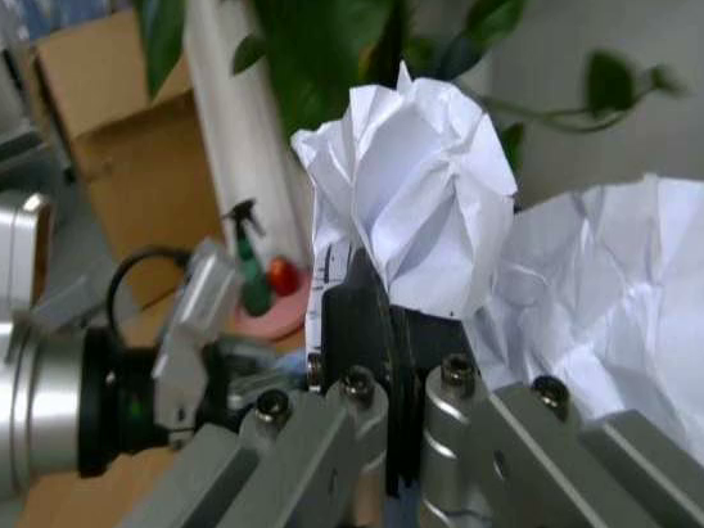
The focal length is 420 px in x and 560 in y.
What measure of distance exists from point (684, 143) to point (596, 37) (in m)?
0.214

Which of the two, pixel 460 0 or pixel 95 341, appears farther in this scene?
pixel 460 0

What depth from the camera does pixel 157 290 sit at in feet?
3.894

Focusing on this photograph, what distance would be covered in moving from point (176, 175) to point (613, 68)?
1.000 meters

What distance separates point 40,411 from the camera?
23.8 centimetres

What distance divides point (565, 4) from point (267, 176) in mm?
694

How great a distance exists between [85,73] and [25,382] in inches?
34.84

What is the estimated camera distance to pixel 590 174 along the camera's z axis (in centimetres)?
90.7

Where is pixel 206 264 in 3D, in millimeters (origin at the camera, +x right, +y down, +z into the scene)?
(-91, 0, 255)

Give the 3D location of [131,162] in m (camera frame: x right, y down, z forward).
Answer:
(-0.567, -0.196, 1.040)

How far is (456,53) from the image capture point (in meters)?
0.570

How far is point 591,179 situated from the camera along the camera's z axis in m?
0.911

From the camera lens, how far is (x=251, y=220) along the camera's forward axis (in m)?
0.953

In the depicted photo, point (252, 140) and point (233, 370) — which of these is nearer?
point (233, 370)

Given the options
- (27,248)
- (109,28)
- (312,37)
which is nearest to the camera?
(27,248)

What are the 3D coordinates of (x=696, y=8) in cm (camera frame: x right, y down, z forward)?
(56.2, -31.2, 69.5)

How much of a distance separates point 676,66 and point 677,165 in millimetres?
134

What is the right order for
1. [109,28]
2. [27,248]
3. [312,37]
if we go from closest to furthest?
[27,248]
[312,37]
[109,28]

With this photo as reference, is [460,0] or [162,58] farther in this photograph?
[460,0]

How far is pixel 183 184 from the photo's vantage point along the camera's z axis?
1.124m

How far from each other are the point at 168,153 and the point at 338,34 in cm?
79.7

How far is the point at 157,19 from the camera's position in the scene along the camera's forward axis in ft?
1.528

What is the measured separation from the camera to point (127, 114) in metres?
0.989
